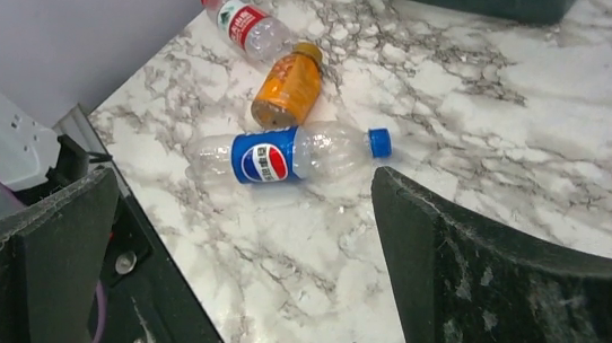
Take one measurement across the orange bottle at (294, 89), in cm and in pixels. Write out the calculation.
Real size ≈ 6.8 cm
Edge pixels: (267, 74), (315, 102)
Size in pixels = √((315 - 267)² + (102 - 74)²) = 56 px
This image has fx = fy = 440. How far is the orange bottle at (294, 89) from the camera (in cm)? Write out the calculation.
Depth = focal length × real size / size in pixels = 440 × 6.8 / 56 = 53.4 cm
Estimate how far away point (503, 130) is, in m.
0.432
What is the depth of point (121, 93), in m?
0.776
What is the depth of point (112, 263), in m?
0.552
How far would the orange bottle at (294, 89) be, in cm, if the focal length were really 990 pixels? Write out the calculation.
Depth = focal length × real size / size in pixels = 990 × 6.8 / 56 = 120.2 cm
